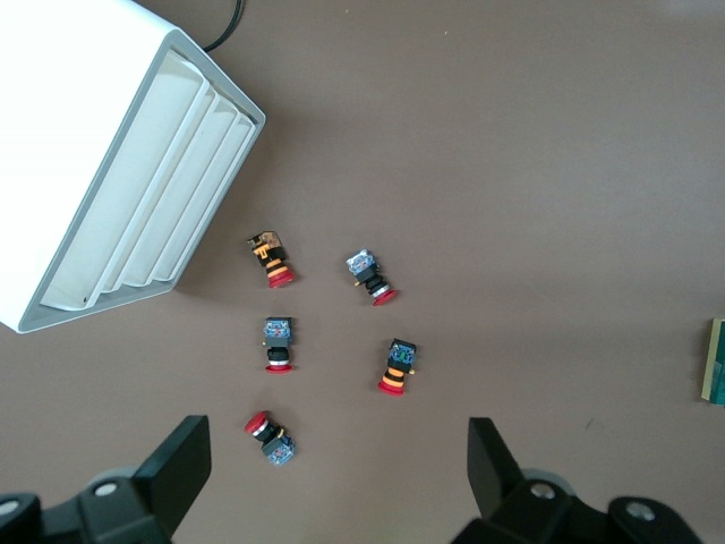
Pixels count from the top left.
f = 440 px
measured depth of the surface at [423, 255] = 63.0 centimetres
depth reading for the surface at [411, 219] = 62.5 centimetres
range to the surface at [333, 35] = 60.1 centimetres
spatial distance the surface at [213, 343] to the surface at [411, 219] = 34.4 centimetres
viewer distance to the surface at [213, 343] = 64.9 centimetres
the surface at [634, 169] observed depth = 61.2 centimetres
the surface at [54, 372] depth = 65.9 centimetres
